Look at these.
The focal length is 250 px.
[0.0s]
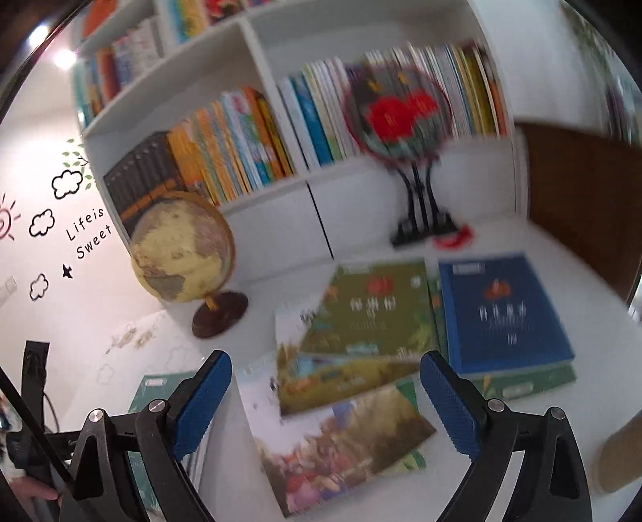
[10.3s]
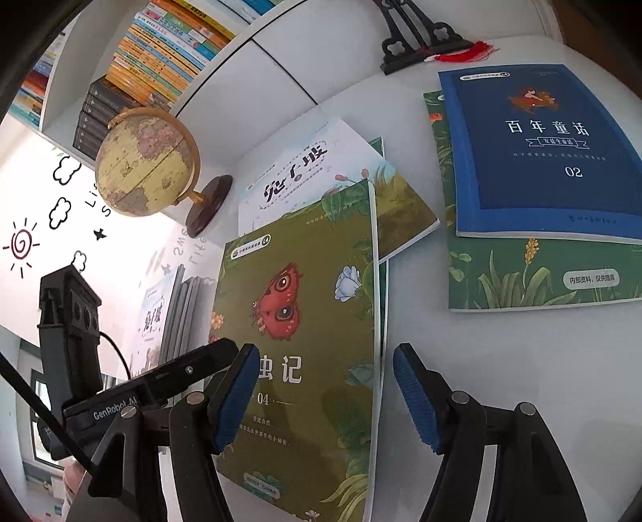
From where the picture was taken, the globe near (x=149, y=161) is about 254 mm away.
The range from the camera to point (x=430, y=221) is 130 mm.
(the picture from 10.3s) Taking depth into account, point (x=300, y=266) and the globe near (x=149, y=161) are 293 mm apart.
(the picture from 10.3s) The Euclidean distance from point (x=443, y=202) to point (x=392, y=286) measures 64 mm.
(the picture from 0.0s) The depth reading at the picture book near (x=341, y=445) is 201 mm.
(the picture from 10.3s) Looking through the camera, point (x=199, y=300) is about 290 mm away.
